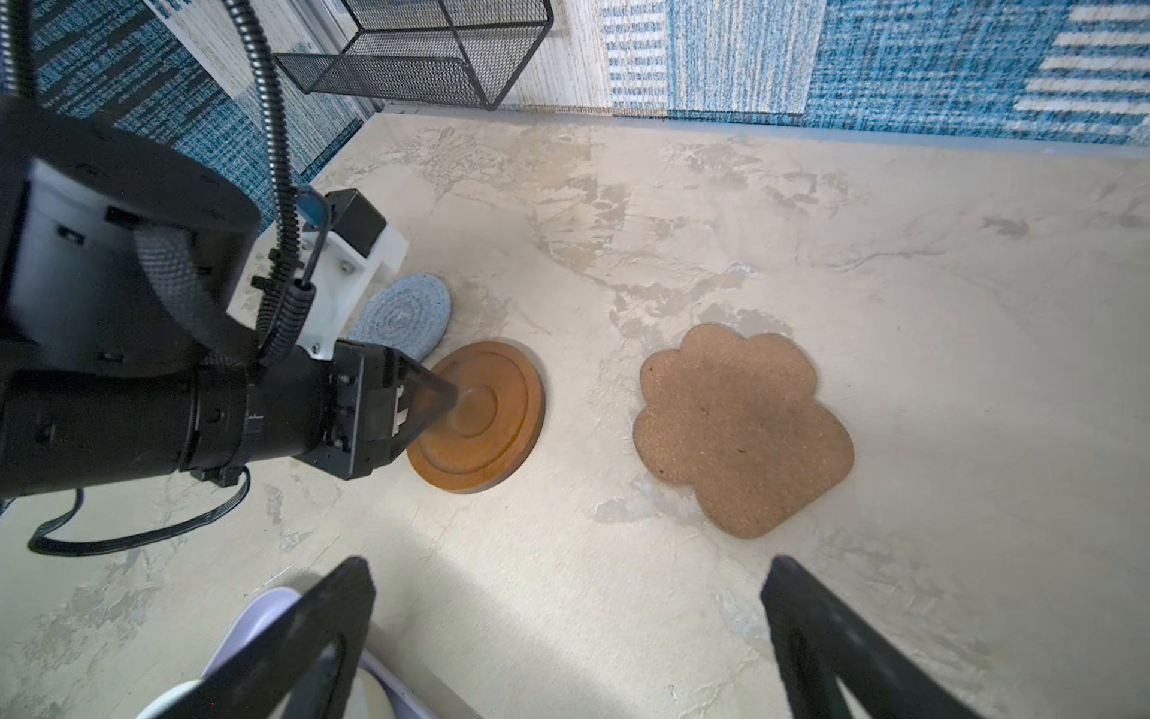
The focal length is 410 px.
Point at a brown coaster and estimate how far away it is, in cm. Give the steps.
Location: (737, 432)
Opposite edges: (659, 478), (814, 371)
Size in pixels = √((814 − 659)² + (478 − 371)²) = 188 px
Physical size ≈ 11.3 cm
Depth = focal length × physical size ÷ size in pixels = 410 × 11.3 ÷ 188 = 24.6 cm
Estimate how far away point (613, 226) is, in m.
0.362
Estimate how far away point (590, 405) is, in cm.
28.4
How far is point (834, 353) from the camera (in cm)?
25.5
